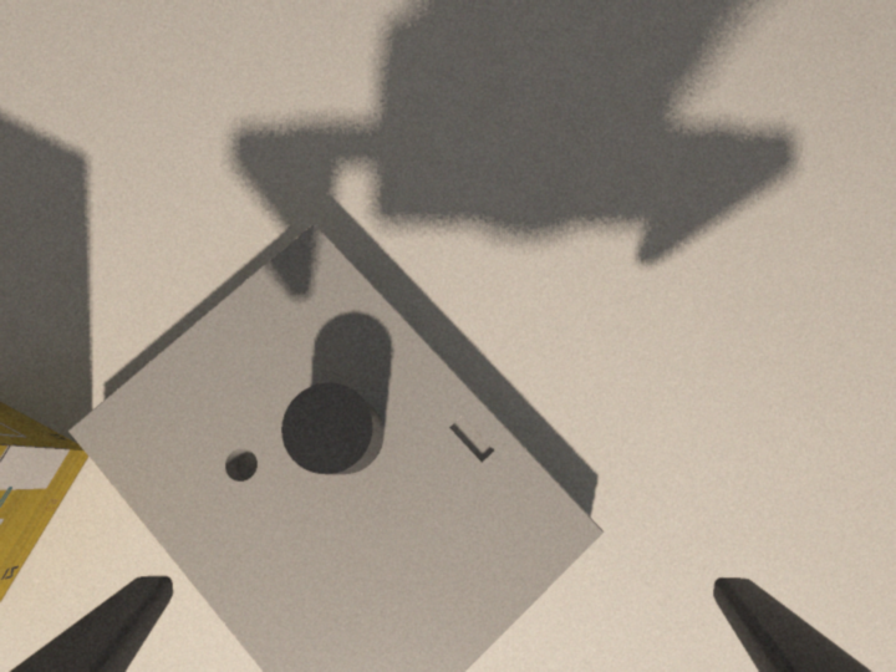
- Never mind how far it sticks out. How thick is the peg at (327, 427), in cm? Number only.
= 2.3
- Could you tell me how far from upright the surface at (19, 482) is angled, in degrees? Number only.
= 0
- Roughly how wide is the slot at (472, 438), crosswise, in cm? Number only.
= 0.5
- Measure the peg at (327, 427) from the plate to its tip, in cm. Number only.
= 3.1
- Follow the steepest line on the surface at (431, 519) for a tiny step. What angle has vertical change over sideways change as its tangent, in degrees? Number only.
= 0
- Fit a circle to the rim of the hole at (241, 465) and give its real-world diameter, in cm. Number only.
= 1.0
